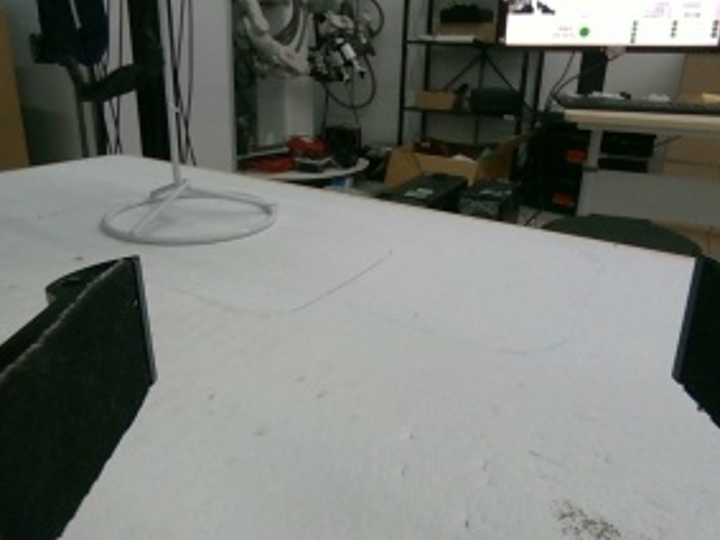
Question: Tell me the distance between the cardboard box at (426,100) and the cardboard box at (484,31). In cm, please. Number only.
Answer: 46.1

